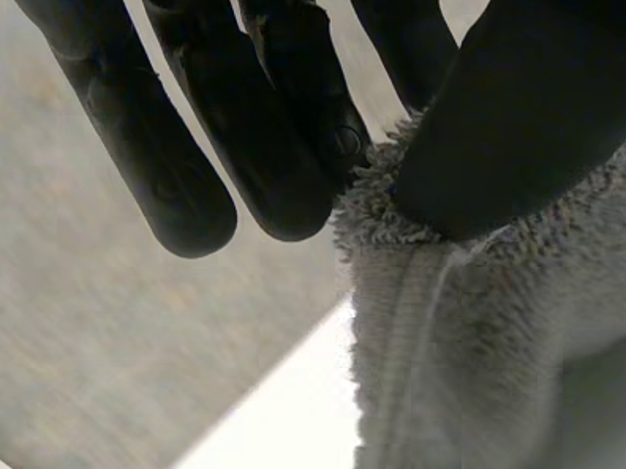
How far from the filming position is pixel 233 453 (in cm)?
67.8

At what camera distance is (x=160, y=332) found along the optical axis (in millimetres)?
739

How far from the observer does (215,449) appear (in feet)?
2.354

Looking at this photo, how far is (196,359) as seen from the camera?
2.472ft

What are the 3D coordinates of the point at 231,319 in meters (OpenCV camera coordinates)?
(-0.097, 0.103, 0.757)

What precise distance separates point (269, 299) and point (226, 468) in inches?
7.96

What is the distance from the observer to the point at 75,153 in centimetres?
69.1

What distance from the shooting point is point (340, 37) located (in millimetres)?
746

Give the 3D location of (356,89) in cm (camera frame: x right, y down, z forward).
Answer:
(5.4, -17.8, 76.1)

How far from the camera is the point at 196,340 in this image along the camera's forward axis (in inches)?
29.55

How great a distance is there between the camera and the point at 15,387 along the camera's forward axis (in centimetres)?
70.7

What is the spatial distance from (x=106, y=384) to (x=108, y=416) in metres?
0.039

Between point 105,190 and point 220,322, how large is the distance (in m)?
0.201

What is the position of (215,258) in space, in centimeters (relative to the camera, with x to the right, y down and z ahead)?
(-11.3, 2.8, 74.4)

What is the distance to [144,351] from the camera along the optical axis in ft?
2.418

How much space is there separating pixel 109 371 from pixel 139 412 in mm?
62

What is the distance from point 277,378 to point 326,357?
84mm

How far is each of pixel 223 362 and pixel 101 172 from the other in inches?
10.32
